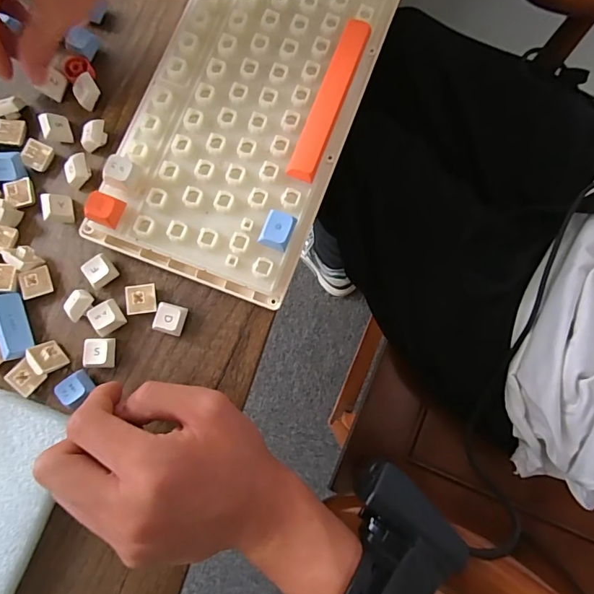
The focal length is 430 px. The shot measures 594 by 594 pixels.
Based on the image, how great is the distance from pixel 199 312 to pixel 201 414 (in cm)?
7.5

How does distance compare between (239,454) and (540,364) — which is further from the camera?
(540,364)

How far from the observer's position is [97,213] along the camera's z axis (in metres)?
0.244

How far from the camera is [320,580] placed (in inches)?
8.66

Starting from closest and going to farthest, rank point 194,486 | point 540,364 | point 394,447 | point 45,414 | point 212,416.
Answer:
point 194,486 < point 212,416 < point 45,414 < point 540,364 < point 394,447

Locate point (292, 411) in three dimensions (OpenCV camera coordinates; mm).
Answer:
(-11, 263, 981)

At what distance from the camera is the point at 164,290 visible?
0.902 feet

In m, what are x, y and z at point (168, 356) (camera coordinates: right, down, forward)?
(-0.081, 0.038, 0.268)

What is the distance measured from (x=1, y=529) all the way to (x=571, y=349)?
43.2cm

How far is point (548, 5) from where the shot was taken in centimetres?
42.9

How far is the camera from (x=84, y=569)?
24.9 centimetres

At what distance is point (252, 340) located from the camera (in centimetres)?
27.0

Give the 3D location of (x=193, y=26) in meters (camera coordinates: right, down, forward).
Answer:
(-0.068, -0.178, 0.279)

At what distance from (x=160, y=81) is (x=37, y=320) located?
0.573 ft

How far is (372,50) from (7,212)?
270mm

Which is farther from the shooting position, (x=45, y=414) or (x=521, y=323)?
(x=521, y=323)

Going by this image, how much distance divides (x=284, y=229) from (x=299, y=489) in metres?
0.152

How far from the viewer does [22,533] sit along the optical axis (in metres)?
0.234

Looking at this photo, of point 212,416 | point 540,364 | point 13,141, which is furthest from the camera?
point 540,364

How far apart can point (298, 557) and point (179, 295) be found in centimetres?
16.5

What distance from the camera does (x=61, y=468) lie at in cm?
19.6

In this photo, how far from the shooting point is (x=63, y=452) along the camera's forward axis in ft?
0.662

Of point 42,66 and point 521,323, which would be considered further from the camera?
point 521,323
